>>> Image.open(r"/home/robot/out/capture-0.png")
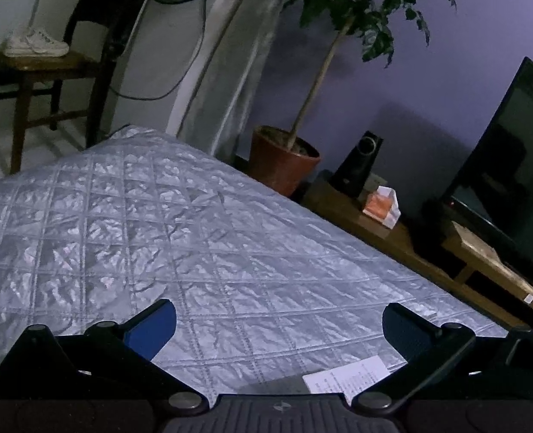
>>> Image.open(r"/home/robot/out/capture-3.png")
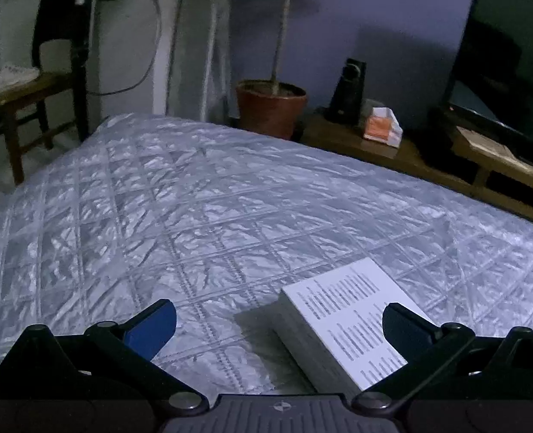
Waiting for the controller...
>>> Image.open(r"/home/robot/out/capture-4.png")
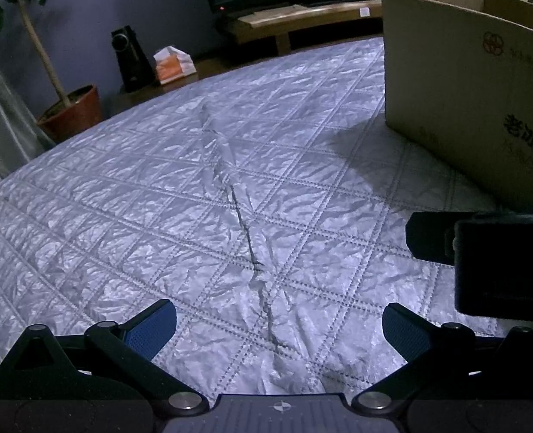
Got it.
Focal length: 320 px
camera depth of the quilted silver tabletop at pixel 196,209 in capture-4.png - 0.303m
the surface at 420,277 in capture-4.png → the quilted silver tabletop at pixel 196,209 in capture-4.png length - 0.206m
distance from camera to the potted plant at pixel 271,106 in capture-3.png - 1.053m
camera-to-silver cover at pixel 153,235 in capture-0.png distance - 0.395m
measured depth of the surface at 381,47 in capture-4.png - 0.534m
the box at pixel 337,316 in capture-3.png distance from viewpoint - 0.231m
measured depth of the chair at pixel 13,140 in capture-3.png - 0.843m
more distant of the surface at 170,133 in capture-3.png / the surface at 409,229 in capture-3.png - the surface at 170,133 in capture-3.png
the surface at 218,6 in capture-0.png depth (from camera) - 0.979m
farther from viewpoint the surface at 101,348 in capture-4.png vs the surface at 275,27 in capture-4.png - the surface at 275,27 in capture-4.png
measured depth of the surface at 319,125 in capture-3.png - 1.214m
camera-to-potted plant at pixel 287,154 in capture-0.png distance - 1.073m
